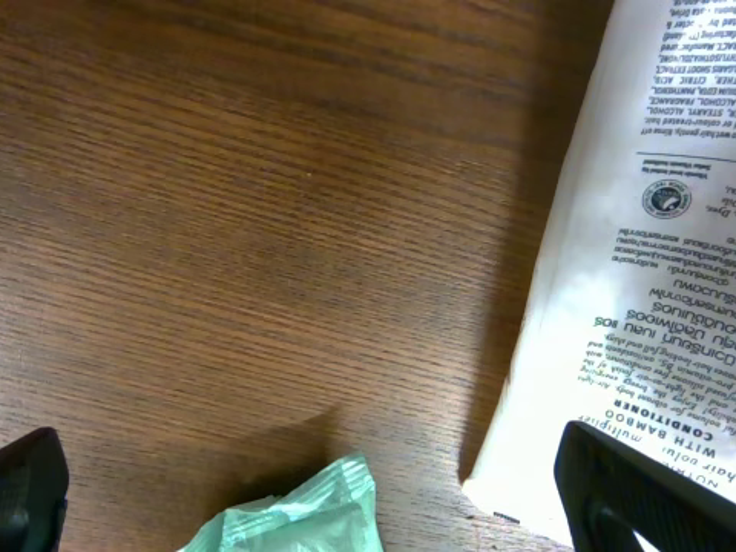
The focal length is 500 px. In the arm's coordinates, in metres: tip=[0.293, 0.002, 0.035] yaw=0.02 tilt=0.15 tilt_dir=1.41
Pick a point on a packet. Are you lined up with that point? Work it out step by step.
Packet: pixel (658, 353)
Where the gripper would land: (306, 345)
Offset right in the image ≈ 0.073 m
Offset up in the image ≈ 0.015 m
Image right, in the arm's axes = (cos(yaw), sin(yaw)) = (cos(0.02), sin(0.02)) = (1.000, 0.020)
Image up, in the arm's axes = (-sin(yaw), cos(yaw)) = (-0.020, 1.000)
Move = offset right × image right + offset up × image up = 0.073 × (1.000, 0.020) + 0.015 × (-0.020, 1.000) = (0.073, 0.016) m
Target = tip + move = (0.293, 0.002) + (0.073, 0.016) = (0.366, 0.018) m
Length of the move = √(0.073² + 0.016²) = 0.075 m
Lined up (within 0.02 m)? 0.075 ≥ 0.02, so no
